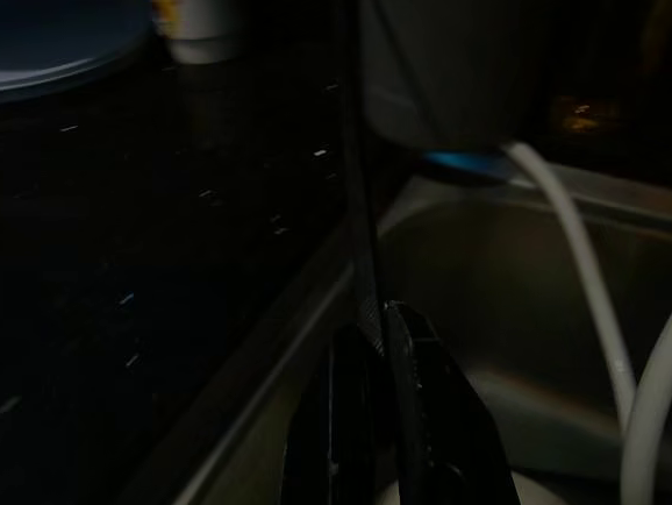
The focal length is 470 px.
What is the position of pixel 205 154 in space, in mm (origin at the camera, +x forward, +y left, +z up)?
(303, 83, 63)

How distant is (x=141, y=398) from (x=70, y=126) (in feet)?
0.80

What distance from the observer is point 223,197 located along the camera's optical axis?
10.65 inches

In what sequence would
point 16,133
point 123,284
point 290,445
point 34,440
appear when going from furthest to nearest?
point 16,133 → point 123,284 → point 34,440 → point 290,445

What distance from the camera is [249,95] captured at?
358 mm

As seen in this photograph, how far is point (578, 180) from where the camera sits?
0.954ft

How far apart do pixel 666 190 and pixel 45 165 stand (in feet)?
1.26

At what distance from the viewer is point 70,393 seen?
18.1cm

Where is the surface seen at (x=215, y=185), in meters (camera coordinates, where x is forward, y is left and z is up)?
(0.279, 0.071, 0.040)

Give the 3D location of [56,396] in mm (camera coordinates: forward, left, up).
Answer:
(180, 107, -55)

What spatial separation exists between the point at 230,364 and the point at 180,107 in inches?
9.00

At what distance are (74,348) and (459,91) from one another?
8.86 inches

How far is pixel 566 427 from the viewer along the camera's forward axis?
14.58 inches

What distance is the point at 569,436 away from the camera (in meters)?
0.37

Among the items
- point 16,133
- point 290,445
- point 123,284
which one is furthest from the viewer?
point 16,133

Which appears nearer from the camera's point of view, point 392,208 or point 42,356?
point 42,356

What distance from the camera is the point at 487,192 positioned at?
30.0 cm

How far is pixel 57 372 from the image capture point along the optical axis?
0.616ft

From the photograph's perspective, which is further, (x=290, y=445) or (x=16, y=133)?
(x=16, y=133)

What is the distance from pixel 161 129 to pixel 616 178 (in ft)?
0.98

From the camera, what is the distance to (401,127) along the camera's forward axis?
0.915 feet

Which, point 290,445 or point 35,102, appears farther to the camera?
point 35,102

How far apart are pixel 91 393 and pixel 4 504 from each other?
4.2 centimetres
